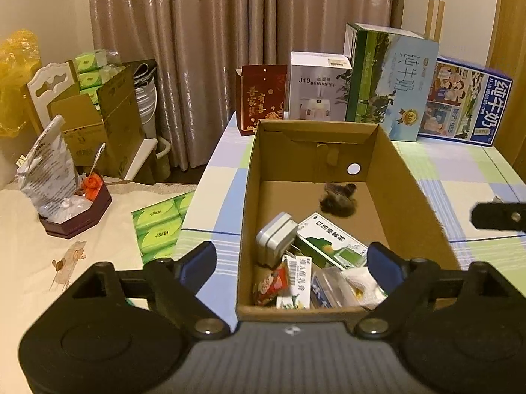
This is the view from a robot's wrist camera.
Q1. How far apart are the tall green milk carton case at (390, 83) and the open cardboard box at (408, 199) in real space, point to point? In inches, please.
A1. 13.8in

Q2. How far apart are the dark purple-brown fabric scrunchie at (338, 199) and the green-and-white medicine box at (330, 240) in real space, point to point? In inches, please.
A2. 3.9in

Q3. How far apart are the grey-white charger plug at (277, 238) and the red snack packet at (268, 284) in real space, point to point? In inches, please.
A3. 2.4in

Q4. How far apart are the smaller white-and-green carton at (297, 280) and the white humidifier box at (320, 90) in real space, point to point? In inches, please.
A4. 17.0in

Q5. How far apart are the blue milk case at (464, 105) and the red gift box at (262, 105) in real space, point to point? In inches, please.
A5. 21.4in

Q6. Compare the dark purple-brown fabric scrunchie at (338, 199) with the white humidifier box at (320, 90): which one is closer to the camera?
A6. the dark purple-brown fabric scrunchie

